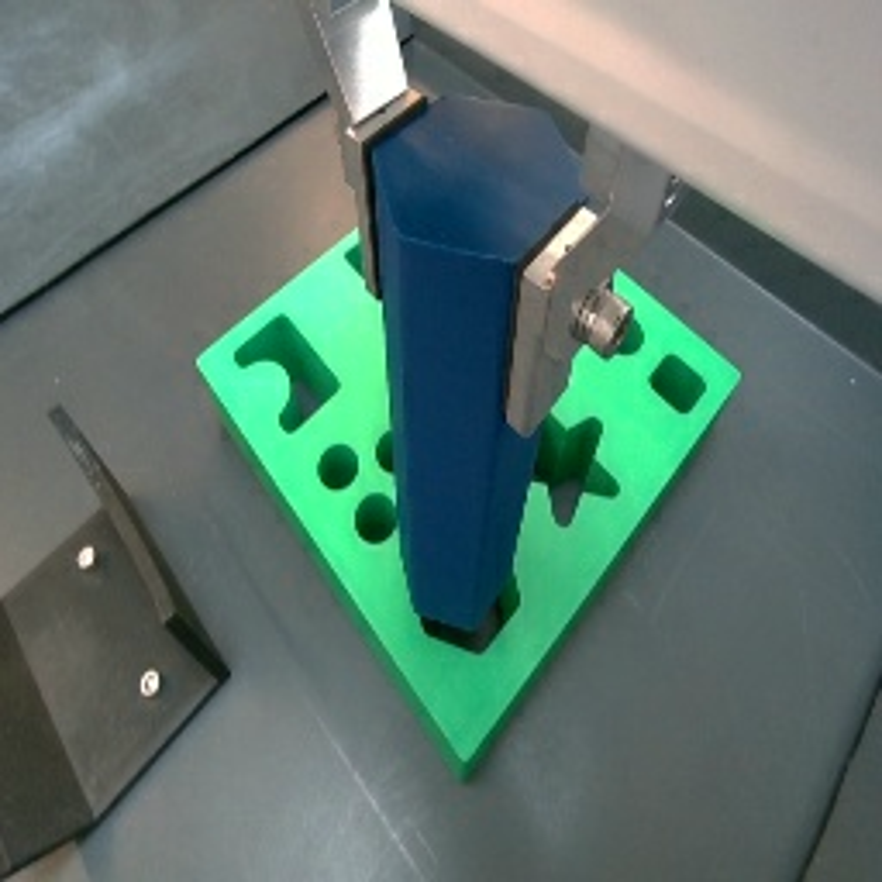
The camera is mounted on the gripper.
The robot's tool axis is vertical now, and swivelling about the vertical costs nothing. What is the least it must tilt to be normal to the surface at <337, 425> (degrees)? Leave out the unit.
1
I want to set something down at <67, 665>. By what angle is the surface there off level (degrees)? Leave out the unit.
4
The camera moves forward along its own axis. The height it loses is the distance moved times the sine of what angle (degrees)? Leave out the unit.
57
